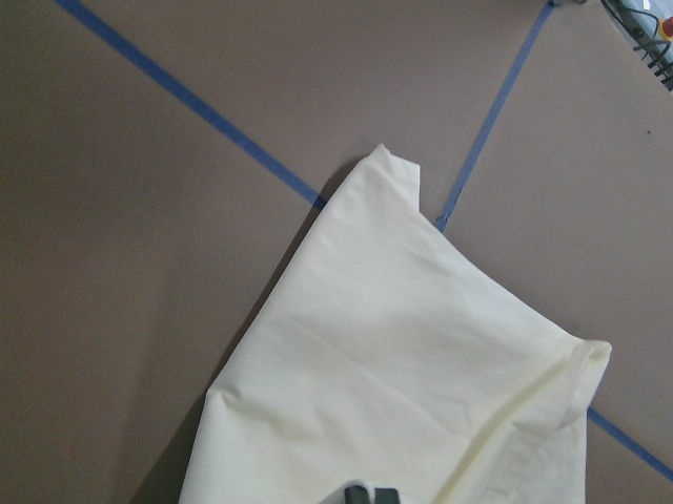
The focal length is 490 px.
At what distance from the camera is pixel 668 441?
487 mm

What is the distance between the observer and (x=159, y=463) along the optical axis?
0.289 meters

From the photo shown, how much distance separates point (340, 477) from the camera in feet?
1.094

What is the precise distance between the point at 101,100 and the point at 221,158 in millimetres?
80

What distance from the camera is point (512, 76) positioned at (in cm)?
47.2

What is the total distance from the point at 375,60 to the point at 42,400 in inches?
13.30

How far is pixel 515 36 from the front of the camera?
48.3 cm

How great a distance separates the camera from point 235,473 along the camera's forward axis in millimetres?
306

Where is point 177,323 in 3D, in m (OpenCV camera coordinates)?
(-0.100, 0.043, 0.305)

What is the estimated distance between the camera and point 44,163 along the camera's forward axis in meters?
0.287

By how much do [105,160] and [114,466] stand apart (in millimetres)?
182

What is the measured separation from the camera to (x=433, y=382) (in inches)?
14.82

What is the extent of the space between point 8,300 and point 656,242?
0.592m

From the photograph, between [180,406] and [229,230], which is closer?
[180,406]

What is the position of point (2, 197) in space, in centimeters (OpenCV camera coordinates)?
(-18.9, -3.2, 27.5)

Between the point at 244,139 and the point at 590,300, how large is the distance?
1.169 ft

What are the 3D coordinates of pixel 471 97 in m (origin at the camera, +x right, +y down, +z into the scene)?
(0.122, -0.144, 0.444)

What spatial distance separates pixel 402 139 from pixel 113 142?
0.218 m

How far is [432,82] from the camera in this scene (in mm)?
427

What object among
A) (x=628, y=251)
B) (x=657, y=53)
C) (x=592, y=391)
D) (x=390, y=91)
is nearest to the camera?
(x=390, y=91)

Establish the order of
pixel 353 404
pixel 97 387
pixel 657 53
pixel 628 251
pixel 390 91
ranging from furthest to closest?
pixel 657 53
pixel 628 251
pixel 390 91
pixel 353 404
pixel 97 387

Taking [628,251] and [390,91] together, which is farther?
[628,251]

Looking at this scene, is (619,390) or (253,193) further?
(619,390)
